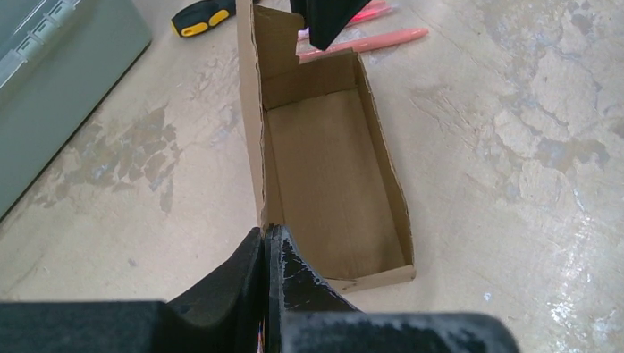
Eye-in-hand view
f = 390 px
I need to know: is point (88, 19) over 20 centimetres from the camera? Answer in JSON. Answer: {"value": true}
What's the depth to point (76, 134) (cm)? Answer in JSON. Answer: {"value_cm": 40.1}
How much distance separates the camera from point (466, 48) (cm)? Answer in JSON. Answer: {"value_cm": 34.8}
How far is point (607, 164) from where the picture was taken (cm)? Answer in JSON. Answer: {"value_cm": 29.3}
